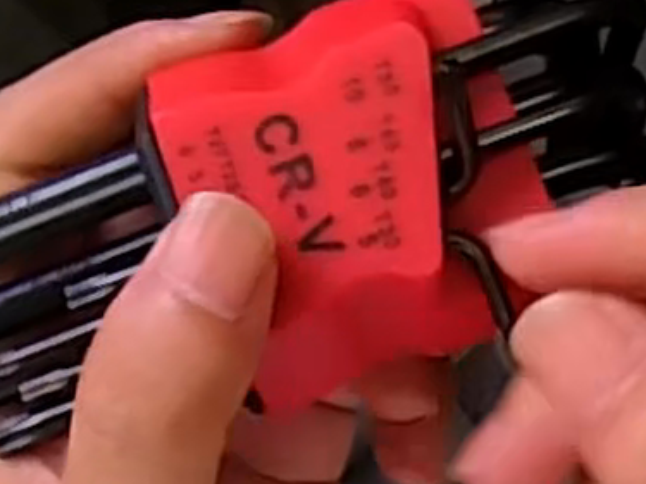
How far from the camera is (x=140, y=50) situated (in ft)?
0.620

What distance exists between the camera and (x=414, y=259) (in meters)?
0.167

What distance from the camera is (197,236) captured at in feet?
0.525

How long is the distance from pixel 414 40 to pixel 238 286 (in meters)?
0.041

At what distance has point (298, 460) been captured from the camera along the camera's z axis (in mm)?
223

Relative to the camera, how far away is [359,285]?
168 mm

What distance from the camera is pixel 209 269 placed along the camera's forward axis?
158 mm

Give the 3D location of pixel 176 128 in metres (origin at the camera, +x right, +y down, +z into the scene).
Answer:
(-0.020, -0.016, 0.171)

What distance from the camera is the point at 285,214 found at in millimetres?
168

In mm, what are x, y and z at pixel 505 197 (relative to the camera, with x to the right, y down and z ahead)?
(25, -6, 176)

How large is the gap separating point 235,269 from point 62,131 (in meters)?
0.047

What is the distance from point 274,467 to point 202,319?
0.071m

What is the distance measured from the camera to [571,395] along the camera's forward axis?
155 mm

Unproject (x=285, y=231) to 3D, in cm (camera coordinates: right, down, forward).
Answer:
(-0.5, -0.1, 16.8)

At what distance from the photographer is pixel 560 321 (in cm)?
15.5
